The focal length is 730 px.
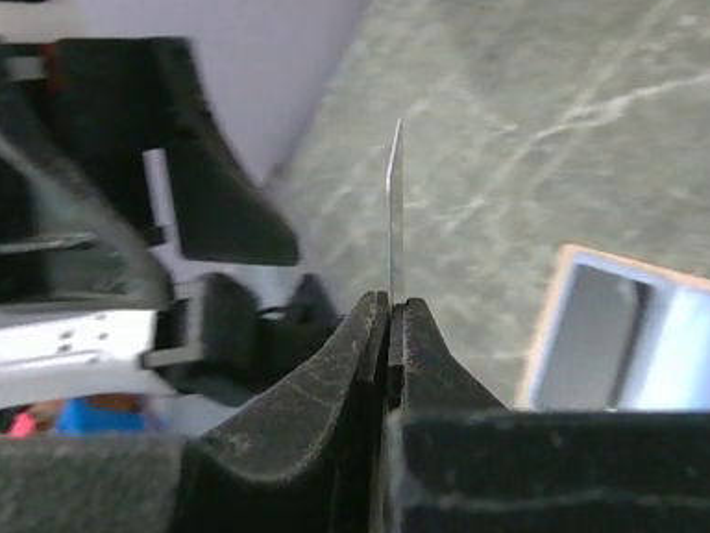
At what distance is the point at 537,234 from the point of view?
0.455 m

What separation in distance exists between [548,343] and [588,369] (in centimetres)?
3.6

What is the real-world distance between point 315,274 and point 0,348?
26.5cm

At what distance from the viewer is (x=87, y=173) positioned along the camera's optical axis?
0.300 m

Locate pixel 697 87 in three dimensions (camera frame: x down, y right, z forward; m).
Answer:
(-0.096, 0.186, 0.372)

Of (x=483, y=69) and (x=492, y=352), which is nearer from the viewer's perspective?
(x=492, y=352)

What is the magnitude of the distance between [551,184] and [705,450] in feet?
1.439

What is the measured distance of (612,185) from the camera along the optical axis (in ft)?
1.342

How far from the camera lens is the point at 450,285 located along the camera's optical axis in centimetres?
52.1

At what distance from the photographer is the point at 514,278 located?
0.463 metres

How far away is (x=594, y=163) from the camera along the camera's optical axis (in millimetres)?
426

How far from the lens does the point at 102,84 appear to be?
31.2 cm

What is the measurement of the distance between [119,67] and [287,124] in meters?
0.504

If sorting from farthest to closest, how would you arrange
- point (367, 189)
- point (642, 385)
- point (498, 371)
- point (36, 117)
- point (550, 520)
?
1. point (367, 189)
2. point (498, 371)
3. point (642, 385)
4. point (36, 117)
5. point (550, 520)

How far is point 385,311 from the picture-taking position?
5.16 inches

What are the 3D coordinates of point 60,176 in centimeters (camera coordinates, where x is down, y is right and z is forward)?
(-3.1, -10.1, 25.9)

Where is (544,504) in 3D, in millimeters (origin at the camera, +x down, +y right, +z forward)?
(10, 8, 32)

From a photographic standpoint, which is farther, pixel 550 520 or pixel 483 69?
pixel 483 69

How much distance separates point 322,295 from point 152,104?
1.202 feet

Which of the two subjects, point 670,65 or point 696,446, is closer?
point 696,446

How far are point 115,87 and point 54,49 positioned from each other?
0.028m

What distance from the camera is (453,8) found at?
1.971 feet

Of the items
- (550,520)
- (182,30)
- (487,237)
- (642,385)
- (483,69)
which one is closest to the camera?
(550,520)
